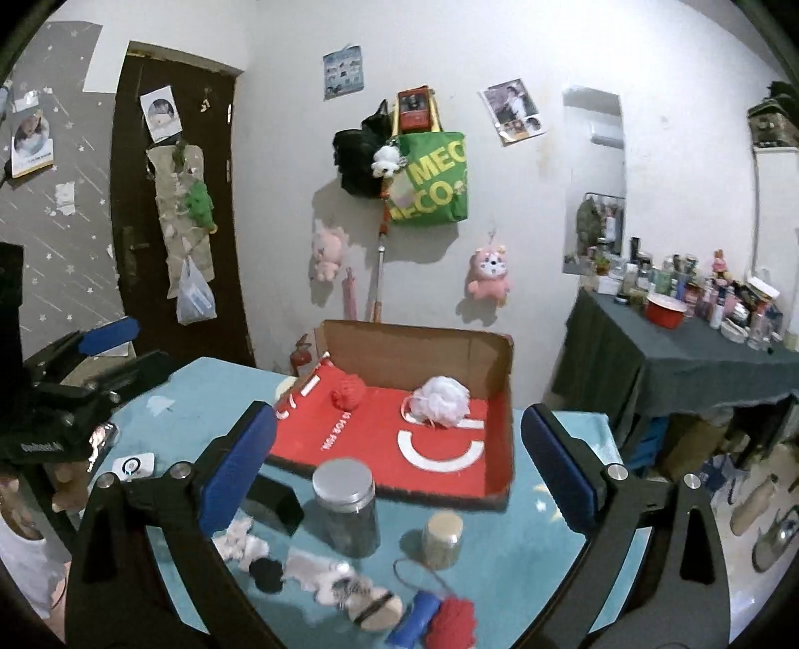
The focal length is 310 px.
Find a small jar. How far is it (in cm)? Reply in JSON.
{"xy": [342, 483], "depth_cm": 24.3}
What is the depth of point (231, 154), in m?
1.426
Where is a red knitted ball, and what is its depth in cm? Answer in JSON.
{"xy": [350, 391], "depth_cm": 51.5}
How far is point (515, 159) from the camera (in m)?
1.097
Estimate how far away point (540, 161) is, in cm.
106.7
